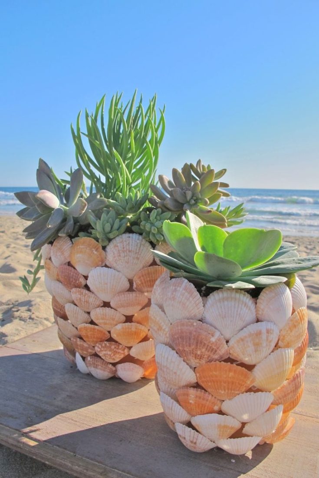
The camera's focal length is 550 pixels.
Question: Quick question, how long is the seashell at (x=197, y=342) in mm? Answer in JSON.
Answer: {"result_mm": 59}

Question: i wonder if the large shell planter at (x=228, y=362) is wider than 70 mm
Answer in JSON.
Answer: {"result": true}

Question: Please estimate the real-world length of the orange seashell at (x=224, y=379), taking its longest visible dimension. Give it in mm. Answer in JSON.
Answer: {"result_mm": 53}

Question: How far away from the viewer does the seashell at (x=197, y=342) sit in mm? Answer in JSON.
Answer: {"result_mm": 516}

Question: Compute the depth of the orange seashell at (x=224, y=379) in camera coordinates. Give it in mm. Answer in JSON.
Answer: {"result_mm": 515}

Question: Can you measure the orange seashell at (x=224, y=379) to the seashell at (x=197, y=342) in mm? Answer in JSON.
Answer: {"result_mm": 42}

